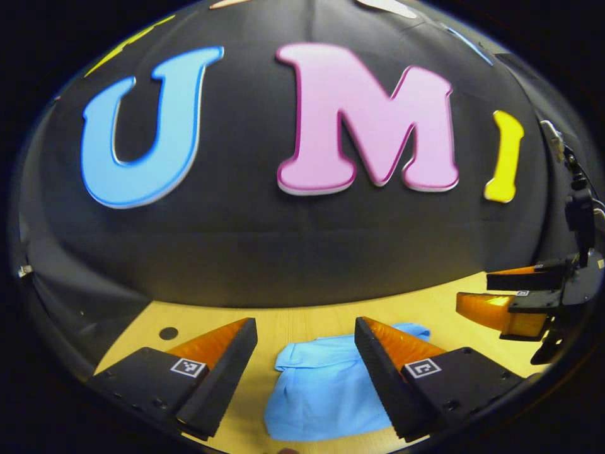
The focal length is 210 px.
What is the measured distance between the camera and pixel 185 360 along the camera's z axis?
6.1 cm

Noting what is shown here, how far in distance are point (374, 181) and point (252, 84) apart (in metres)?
0.256

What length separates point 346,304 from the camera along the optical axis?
17.50 inches

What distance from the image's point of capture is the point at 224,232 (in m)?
0.308

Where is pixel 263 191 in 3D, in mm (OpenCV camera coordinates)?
(-57, -59, 286)

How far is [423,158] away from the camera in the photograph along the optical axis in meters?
0.277

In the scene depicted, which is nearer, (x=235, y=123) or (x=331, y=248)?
(x=235, y=123)

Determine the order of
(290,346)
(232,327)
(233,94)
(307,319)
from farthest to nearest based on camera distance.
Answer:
(307,319) → (290,346) → (233,94) → (232,327)

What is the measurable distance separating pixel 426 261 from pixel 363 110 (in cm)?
36.5

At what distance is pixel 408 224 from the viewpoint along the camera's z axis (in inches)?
13.13

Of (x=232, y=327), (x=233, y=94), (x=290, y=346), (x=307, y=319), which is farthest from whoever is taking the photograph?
(x=307, y=319)

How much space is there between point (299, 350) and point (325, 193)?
0.314 metres

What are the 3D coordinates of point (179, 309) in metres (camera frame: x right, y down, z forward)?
(-0.321, 0.240, 0.414)

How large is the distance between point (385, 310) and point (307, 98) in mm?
498

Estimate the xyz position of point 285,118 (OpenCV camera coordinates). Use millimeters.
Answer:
(-24, -174, 247)

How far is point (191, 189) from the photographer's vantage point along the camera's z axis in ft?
0.886

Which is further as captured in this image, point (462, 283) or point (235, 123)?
point (462, 283)

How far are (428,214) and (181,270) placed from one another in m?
0.489

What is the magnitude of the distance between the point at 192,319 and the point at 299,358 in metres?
0.276

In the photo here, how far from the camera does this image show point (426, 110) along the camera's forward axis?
0.809ft

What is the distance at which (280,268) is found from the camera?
356 mm

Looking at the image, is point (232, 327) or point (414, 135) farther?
point (414, 135)

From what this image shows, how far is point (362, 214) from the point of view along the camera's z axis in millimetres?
318
